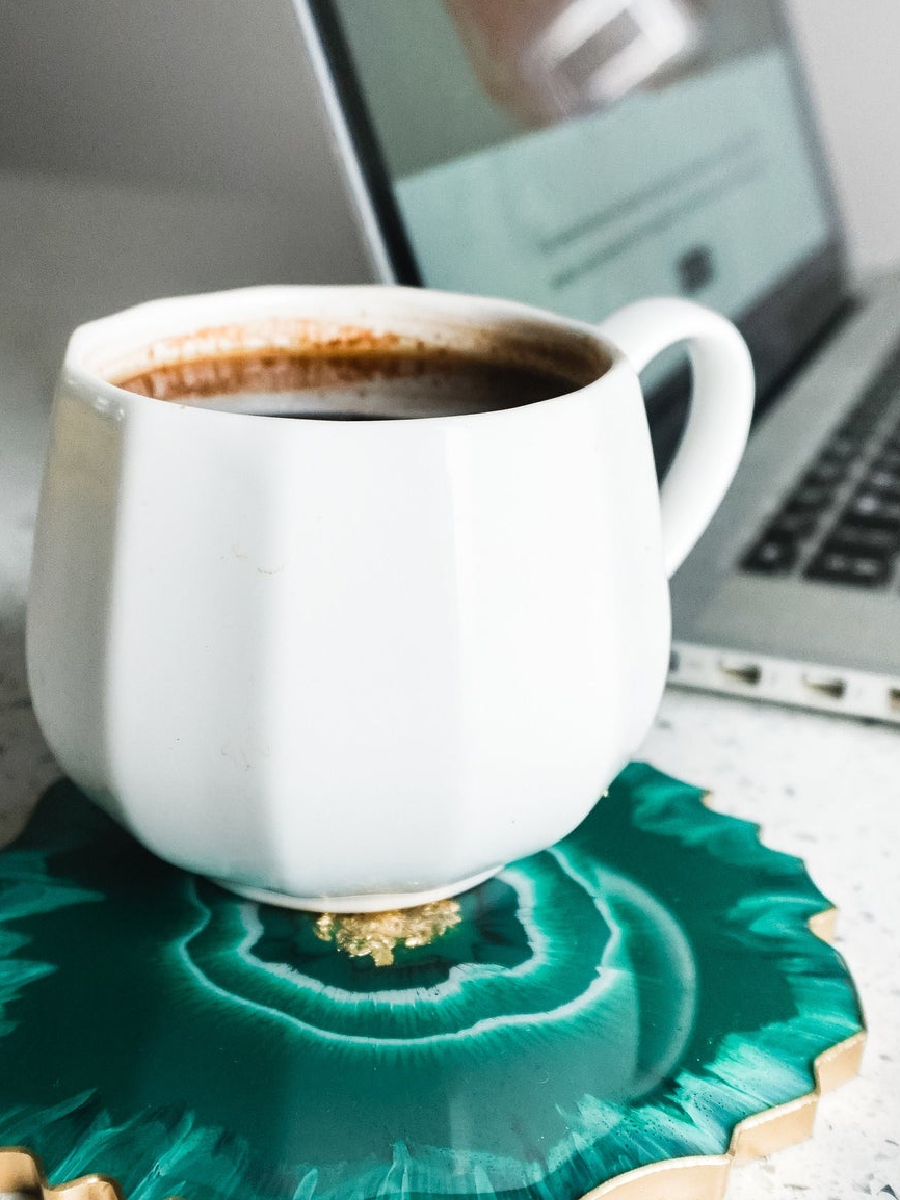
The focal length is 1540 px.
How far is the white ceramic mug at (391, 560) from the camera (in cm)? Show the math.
Edge pixels: (39, 492), (728, 487)
Real size ≈ 12.1 cm
Size in pixels = √((728 − 39)² + (492 − 487)²) = 689 px
Depth = focal length × real size ÷ size in pixels = 1540 × 12.1 ÷ 689 = 27.0 cm
